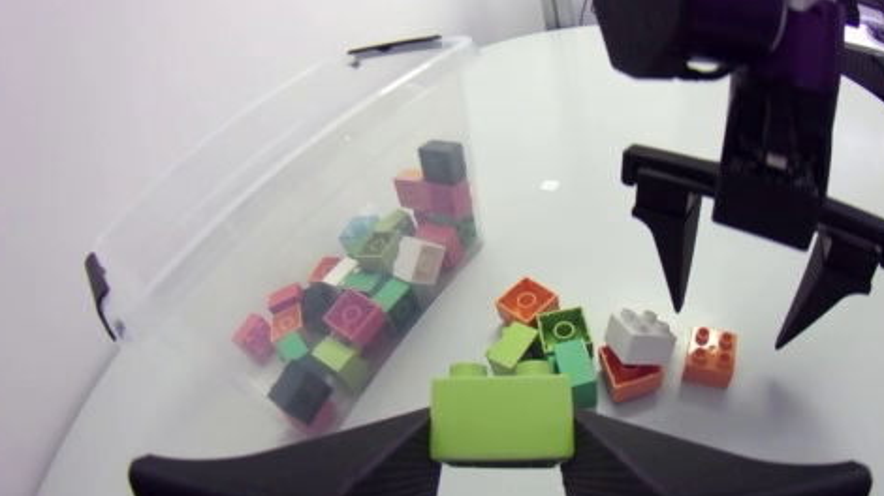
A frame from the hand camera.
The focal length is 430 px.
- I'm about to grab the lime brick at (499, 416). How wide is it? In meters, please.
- about 0.021 m
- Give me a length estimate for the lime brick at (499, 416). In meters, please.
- about 0.034 m
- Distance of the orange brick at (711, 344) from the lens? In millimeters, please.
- about 244 mm
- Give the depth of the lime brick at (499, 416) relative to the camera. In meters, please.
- about 0.099 m
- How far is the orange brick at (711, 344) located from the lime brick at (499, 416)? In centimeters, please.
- about 19.7 cm
